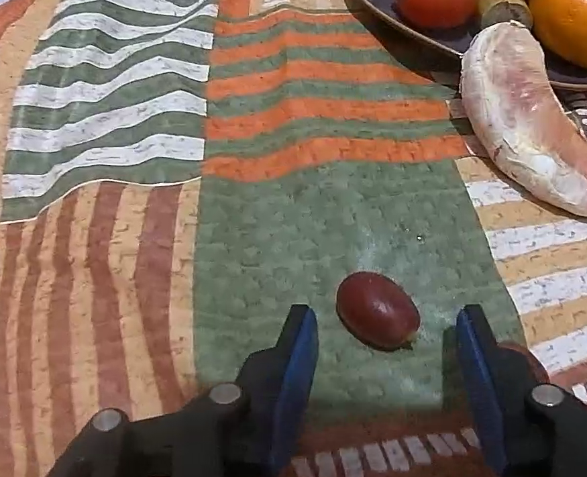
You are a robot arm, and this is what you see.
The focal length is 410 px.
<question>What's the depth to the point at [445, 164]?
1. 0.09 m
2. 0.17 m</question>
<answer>2.</answer>
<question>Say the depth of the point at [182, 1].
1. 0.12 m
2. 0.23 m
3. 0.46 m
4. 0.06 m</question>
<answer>2.</answer>
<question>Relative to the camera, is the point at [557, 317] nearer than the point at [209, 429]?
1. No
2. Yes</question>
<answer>1.</answer>
